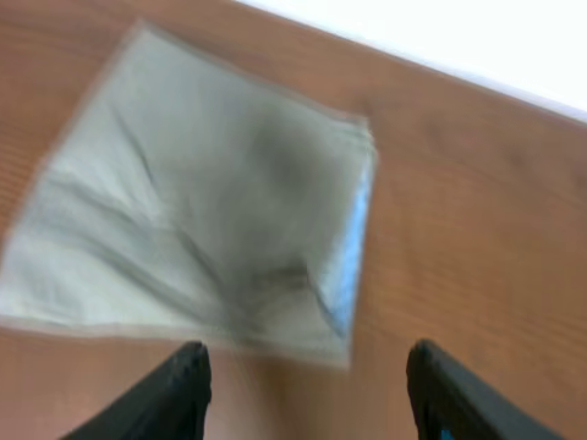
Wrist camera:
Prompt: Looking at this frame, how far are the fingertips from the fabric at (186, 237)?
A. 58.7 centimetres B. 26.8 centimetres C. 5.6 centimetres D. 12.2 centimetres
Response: B.

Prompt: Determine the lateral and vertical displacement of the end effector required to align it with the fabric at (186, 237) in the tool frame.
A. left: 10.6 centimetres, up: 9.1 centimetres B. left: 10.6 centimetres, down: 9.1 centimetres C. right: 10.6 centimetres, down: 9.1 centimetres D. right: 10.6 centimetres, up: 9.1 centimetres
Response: B.

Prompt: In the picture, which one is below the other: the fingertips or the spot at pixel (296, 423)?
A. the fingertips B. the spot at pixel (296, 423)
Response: B.

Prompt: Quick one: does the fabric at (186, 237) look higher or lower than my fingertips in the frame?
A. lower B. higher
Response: B.

